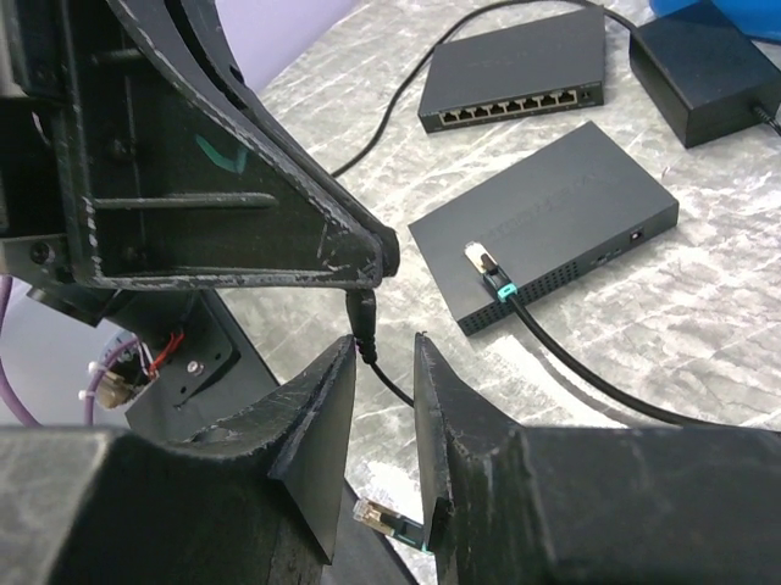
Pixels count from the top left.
The switch — how long is it in centimetres? Number only. -> 15.8
Quick one: depth of the switch in centimetres? Number only. -> 32.7
So how far away from us is the plug in this picture in centimetres? Number only. -> 14.3
